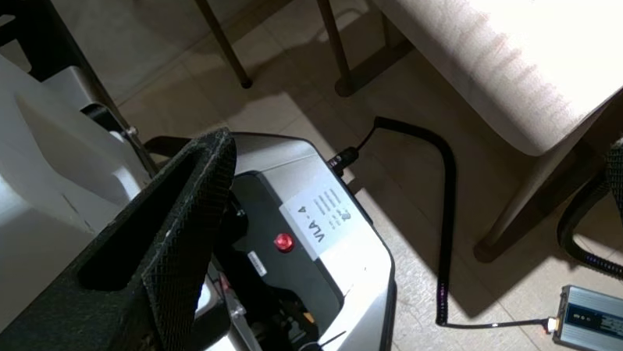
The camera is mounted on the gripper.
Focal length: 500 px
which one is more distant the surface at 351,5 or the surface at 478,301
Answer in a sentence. Of the surface at 351,5 and the surface at 478,301, the one farther from the camera is the surface at 351,5.
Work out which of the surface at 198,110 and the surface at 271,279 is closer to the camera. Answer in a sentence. Of the surface at 198,110 and the surface at 271,279, the shallower in depth is the surface at 271,279.
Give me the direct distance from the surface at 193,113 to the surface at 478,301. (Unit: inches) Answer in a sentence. The segment joining the surface at 193,113 and the surface at 478,301 has a length of 29.9 inches.
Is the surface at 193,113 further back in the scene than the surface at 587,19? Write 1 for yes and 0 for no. 1
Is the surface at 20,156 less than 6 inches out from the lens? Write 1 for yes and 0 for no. 0
